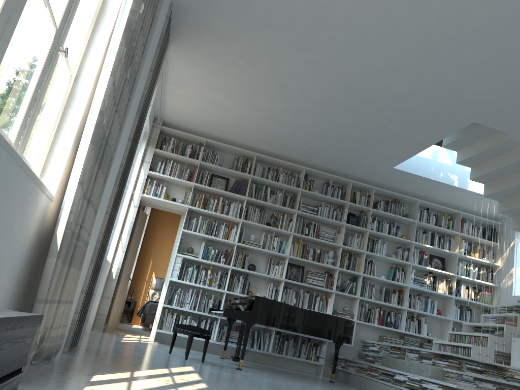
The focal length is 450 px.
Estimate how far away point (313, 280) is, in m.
7.186
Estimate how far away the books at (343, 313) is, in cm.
712.9
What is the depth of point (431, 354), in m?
5.566
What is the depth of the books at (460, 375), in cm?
506.3
